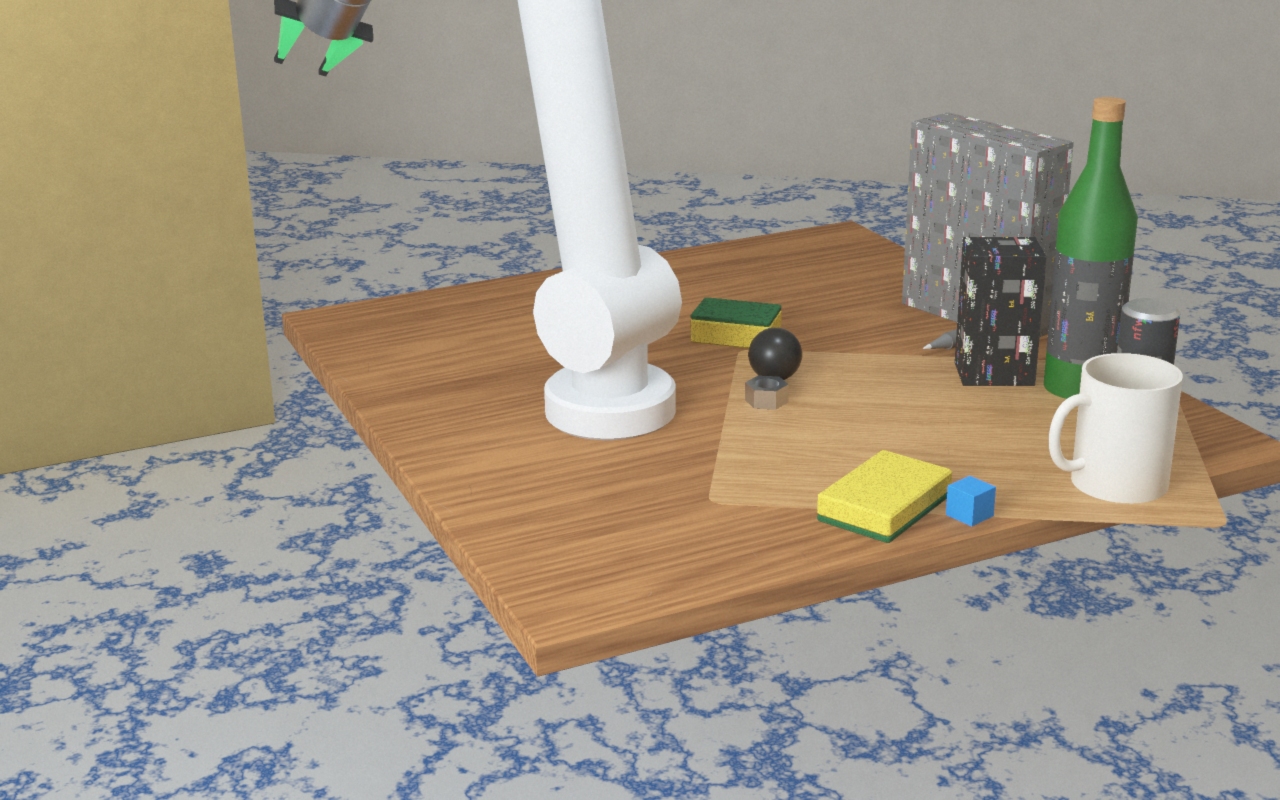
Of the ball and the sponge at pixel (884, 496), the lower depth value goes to the sponge.
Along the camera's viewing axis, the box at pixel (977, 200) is 1.8 m out.
